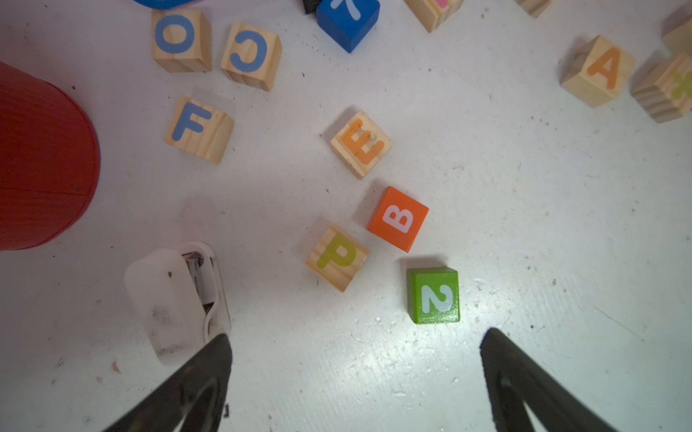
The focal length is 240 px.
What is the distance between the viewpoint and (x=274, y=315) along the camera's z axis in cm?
16.3

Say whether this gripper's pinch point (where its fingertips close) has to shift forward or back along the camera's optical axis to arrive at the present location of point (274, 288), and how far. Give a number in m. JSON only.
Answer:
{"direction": "forward", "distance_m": 0.068}

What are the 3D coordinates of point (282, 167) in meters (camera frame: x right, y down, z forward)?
(-0.044, -0.028, 0.165)

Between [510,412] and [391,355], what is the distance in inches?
3.64

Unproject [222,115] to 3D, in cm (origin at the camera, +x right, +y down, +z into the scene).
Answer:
(-7.7, -5.6, 15.0)

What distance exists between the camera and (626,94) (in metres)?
0.174

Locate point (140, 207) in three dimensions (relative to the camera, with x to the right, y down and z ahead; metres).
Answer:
(-0.137, -0.003, 0.161)

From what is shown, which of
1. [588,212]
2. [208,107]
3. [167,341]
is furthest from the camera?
[588,212]

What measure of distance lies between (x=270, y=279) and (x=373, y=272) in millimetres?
70

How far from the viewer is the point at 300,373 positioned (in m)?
0.162

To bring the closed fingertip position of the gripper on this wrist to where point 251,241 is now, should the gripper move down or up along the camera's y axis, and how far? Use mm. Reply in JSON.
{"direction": "up", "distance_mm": 32}

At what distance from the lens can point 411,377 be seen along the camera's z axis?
164 millimetres

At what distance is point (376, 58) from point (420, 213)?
0.106 m

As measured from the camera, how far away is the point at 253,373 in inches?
6.35

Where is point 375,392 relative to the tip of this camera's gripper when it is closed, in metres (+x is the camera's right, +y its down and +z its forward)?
(0.019, 0.063, 0.068)

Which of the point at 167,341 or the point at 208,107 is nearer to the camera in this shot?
the point at 167,341

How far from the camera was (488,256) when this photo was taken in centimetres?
16.8

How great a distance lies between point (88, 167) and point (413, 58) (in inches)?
8.80

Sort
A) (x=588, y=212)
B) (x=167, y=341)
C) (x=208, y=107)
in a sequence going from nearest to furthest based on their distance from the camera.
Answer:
1. (x=167, y=341)
2. (x=208, y=107)
3. (x=588, y=212)

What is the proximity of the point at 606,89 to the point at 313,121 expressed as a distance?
0.196 m

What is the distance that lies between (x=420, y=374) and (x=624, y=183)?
19.2 centimetres

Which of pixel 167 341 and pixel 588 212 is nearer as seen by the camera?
pixel 167 341

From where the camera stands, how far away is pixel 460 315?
166 millimetres

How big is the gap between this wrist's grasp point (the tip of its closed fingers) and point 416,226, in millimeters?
84

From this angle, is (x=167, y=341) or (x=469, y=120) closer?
(x=167, y=341)

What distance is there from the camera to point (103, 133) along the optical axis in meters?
0.161

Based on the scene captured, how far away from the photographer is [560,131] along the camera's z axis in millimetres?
172
